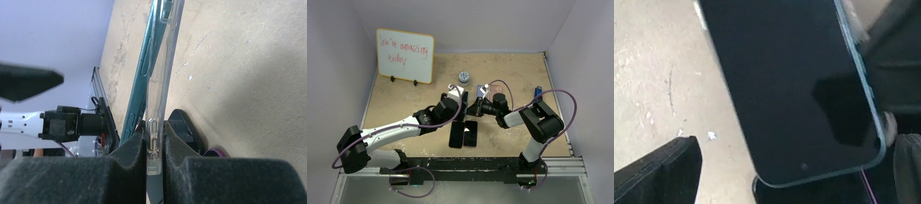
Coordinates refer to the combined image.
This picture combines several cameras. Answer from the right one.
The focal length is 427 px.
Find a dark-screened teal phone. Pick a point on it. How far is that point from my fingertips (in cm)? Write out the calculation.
Where the fingertips would meet: at (798, 144), depth ≈ 14.8 cm
Dark-screened teal phone: at (782, 29), depth ≈ 20.5 cm
Ahead = object depth - fingertip depth = 20.5 - 14.8 = 5.7 cm
Right of the fingertips ≈ -1.1 cm
Down from the fingertips ≈ -4.6 cm
Total distance = sqrt(ahead^2 + right^2 + down^2) = sqrt(5.7^2 + (-1.1)^2 + (-4.6)^2) = 7.4 cm
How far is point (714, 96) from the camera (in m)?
0.293
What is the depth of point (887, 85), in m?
0.204
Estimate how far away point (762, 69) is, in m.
0.211
